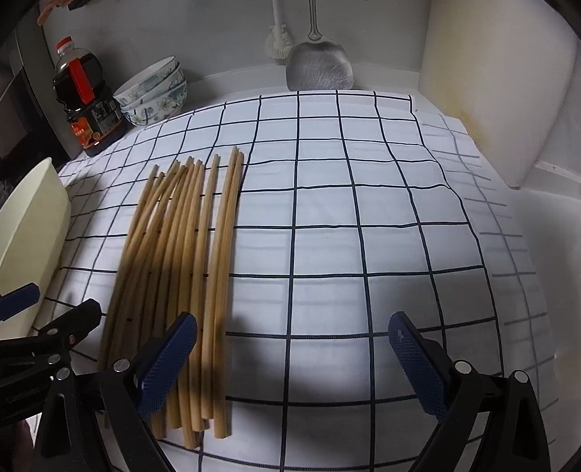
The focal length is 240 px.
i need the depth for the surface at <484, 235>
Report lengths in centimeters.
around 15.2 cm
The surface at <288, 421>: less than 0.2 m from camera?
yes
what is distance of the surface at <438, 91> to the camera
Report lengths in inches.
around 11.1 in
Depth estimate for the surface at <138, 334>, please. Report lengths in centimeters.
around 13.0 cm
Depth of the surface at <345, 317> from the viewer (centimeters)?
around 13.2 cm
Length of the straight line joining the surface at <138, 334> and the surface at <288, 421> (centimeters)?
around 11.2 cm
